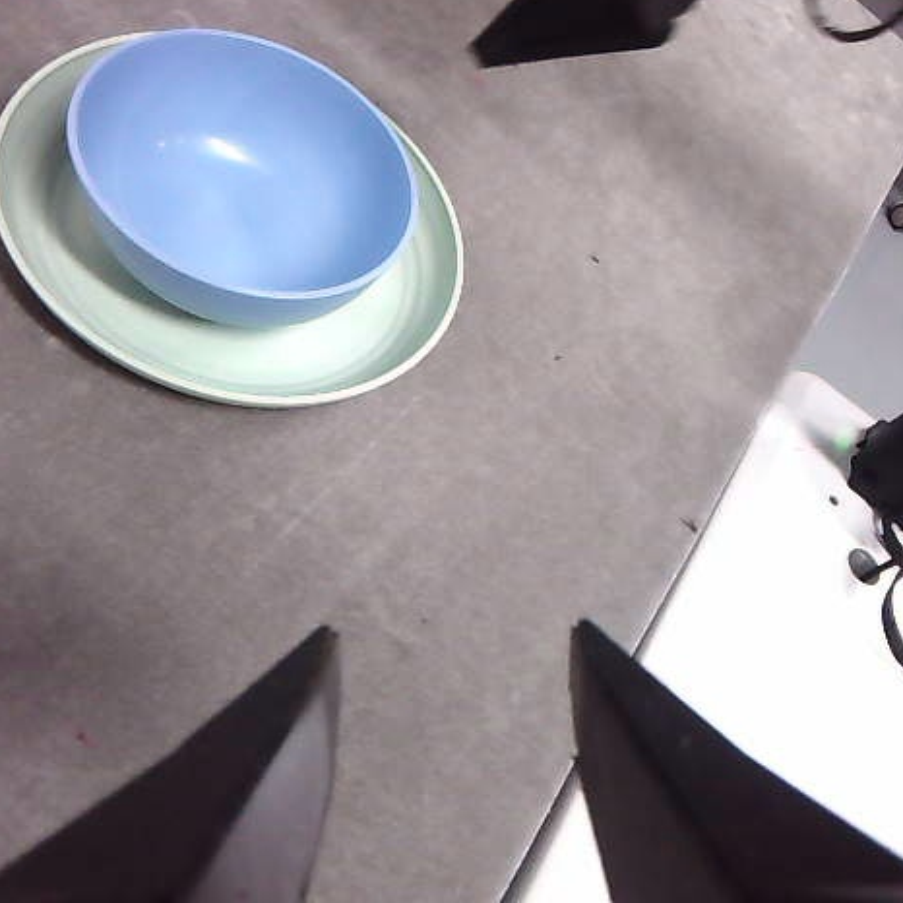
<question>What about the bowl at (241,167), within 70 centimetres of the jaw tips?</question>
<answer>yes</answer>
<question>Tell me the gap between the fingertips and the plate at (388,330). Tell me briefly.</question>
<answer>Estimated at 30 centimetres.</answer>
